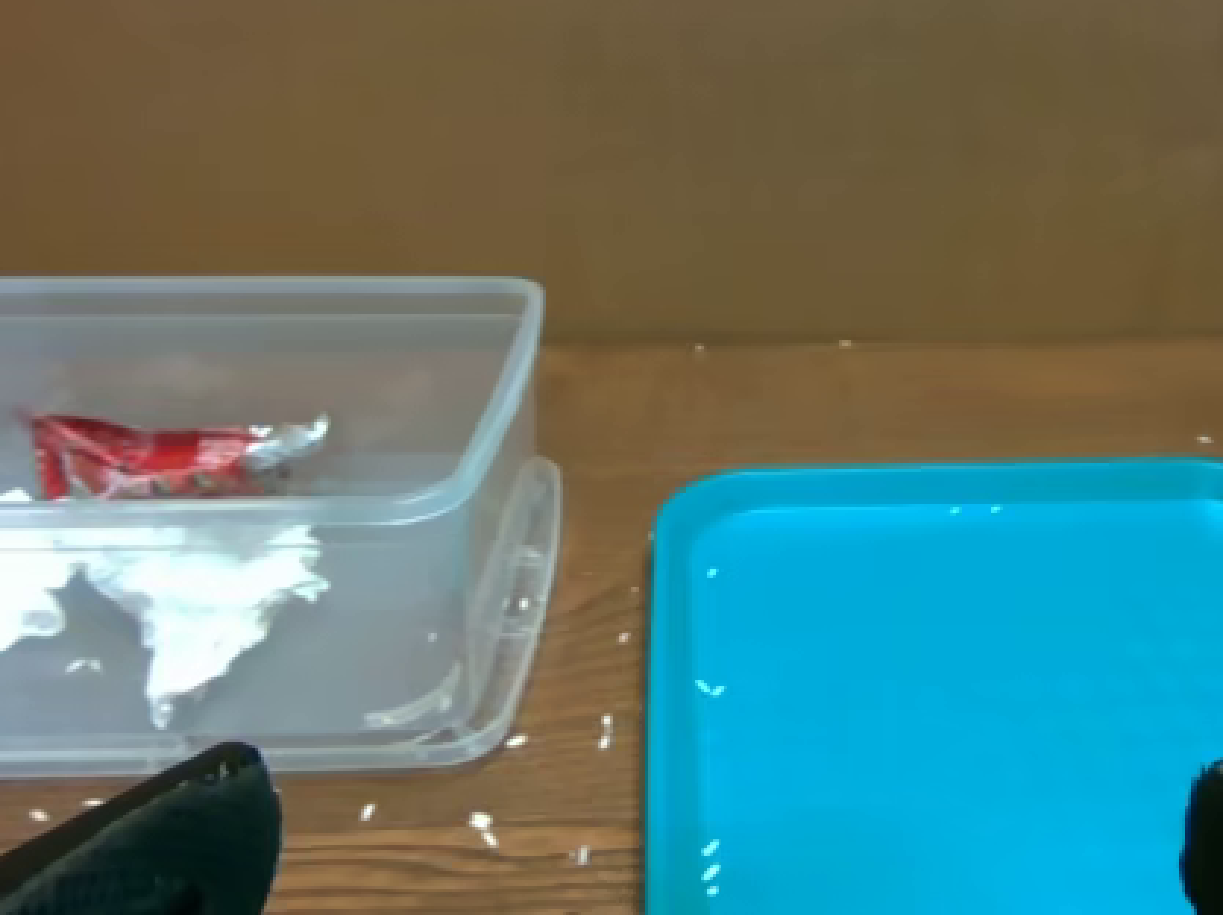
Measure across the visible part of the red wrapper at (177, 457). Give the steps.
Actual span ≈ 11.3 cm
Edge pixels: (36, 457), (300, 457)
Span in the image = 300 - 36 = 264 px
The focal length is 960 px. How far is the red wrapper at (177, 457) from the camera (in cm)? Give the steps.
Depth = focal length * actual span / span in the image = 960 * 11.3 / 264 = 41.1 cm
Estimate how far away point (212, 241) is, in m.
0.568
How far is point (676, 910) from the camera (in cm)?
25.9
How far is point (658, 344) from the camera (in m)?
0.617
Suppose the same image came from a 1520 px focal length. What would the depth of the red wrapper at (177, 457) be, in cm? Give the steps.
Depth = focal length * actual span / span in the image = 1520 * 11.3 / 264 = 65.1 cm
